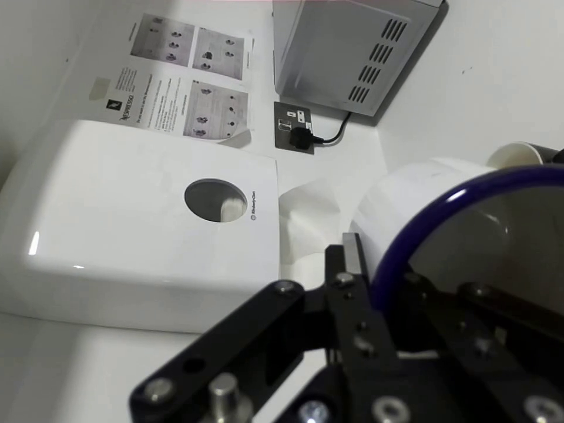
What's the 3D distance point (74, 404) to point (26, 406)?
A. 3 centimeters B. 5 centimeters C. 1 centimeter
B.
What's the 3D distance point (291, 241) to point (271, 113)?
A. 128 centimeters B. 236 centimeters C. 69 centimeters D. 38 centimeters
D.
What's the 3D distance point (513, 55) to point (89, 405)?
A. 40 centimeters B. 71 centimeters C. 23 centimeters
B.
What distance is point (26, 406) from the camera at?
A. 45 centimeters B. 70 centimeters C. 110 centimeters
A.
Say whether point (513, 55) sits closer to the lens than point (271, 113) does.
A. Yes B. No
A.
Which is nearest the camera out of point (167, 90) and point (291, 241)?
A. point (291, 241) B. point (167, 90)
A.
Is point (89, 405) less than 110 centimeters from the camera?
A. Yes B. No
A.
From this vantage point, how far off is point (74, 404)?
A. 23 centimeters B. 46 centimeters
B.
